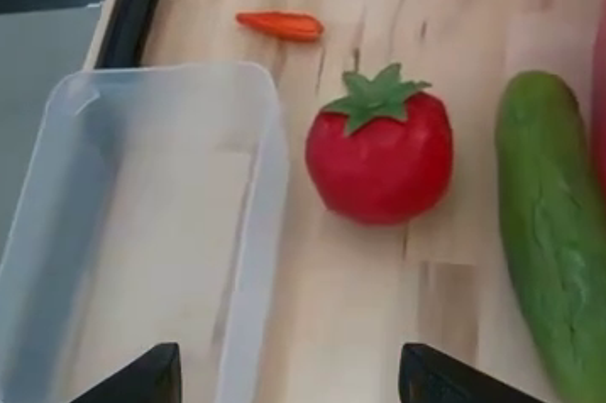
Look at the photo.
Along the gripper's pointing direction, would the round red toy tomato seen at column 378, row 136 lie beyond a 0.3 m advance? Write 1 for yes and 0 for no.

0

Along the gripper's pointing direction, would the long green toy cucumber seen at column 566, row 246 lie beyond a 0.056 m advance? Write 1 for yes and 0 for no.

1

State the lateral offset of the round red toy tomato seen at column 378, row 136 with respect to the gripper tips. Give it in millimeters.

It comes to 48 mm to the right.

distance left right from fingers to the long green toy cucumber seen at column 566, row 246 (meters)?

About 0.119 m to the right, I think.

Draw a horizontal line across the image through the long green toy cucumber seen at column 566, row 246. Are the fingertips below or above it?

In the image, the fingertips are below the long green toy cucumber seen at column 566, row 246.

